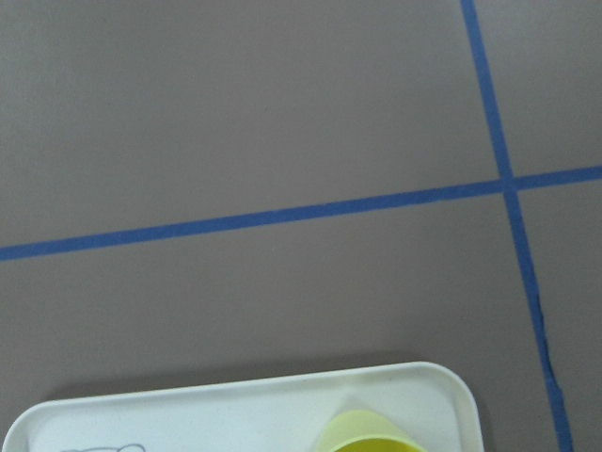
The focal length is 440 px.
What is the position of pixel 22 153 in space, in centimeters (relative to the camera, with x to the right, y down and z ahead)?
(-21.0, -5.7, 32.8)

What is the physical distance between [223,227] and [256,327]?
7.5cm

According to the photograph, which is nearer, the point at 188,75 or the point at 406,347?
the point at 406,347

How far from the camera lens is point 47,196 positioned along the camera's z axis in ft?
1.059

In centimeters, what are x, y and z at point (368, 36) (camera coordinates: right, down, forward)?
(5.1, -14.7, 33.4)

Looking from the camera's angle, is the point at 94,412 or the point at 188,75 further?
the point at 188,75

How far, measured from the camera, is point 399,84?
327mm

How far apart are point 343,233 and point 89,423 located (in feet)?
0.713

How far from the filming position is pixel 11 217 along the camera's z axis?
0.321 metres

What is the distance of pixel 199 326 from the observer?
0.307m

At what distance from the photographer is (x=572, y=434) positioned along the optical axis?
0.288 metres

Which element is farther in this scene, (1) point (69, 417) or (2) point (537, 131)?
(2) point (537, 131)

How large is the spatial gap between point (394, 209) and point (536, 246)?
0.102 m

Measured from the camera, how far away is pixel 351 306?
1.002ft

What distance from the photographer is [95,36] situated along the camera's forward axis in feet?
1.117

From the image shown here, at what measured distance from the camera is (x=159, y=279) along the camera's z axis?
312mm

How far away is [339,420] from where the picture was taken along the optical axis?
11.36 inches

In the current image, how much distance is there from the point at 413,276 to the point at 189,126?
197 mm

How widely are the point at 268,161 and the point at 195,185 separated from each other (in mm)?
56

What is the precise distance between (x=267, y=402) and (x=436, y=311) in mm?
131

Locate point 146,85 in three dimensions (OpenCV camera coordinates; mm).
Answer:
(-118, -109, 333)
